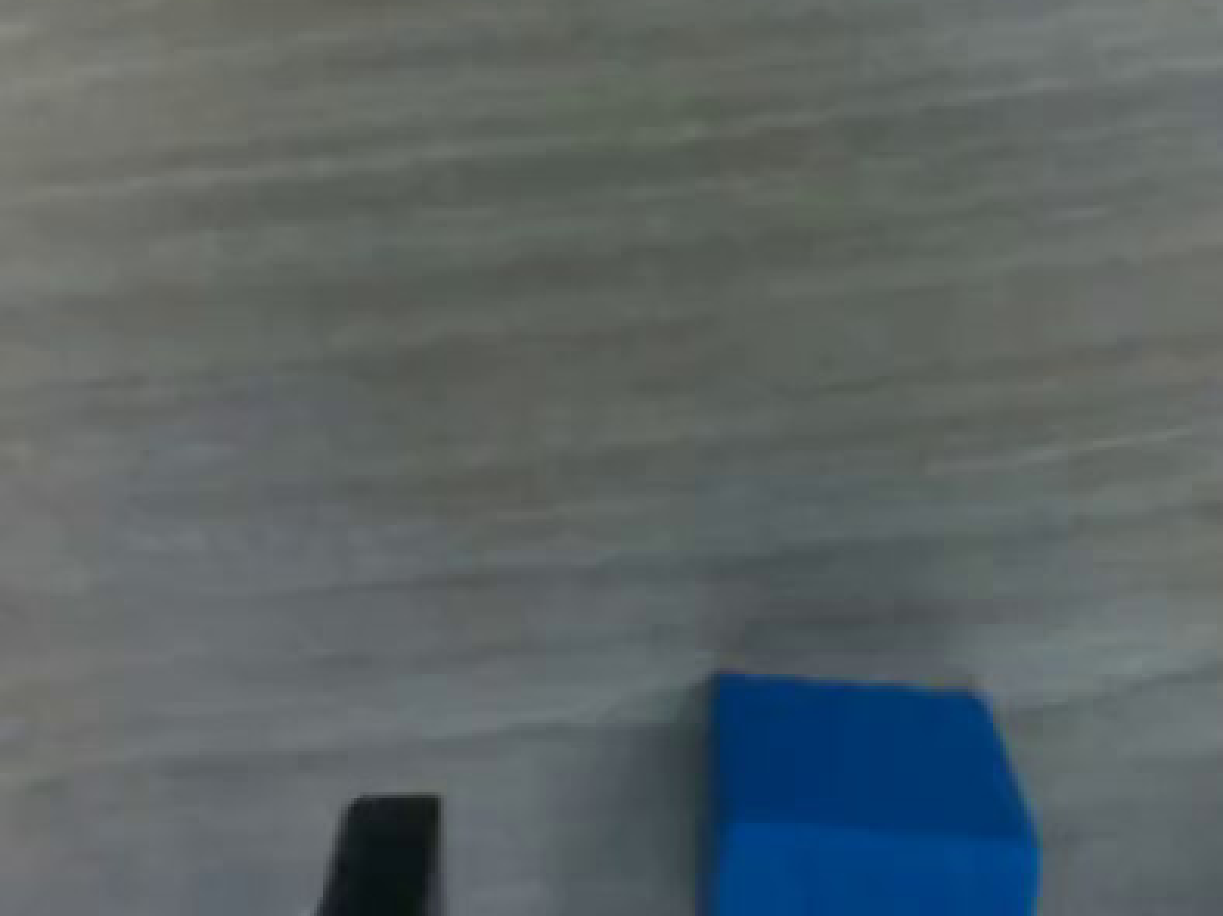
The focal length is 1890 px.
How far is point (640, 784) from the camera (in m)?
0.179
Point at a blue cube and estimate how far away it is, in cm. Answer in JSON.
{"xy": [867, 805], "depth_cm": 15.5}
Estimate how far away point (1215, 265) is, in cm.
16.7
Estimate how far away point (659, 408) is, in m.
0.172
